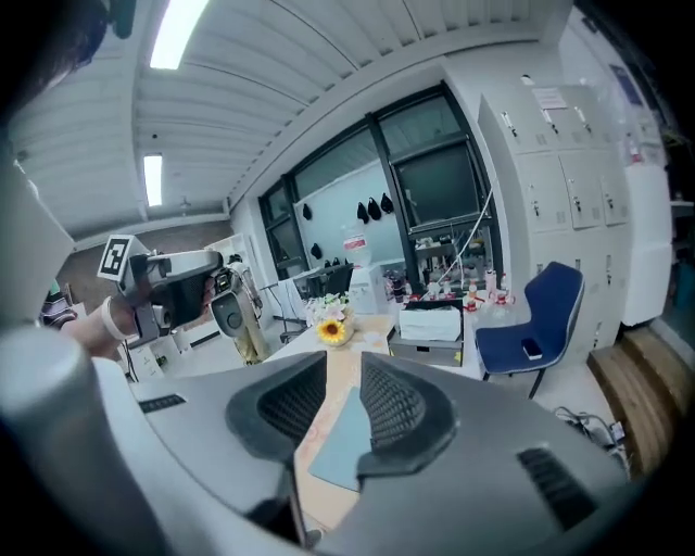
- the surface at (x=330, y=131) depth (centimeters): 173.0
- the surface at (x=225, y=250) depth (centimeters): 295.0
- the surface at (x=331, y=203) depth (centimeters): 222.8
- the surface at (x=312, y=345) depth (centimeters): 64.8
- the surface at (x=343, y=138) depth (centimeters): 182.7
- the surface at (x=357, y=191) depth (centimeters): 196.1
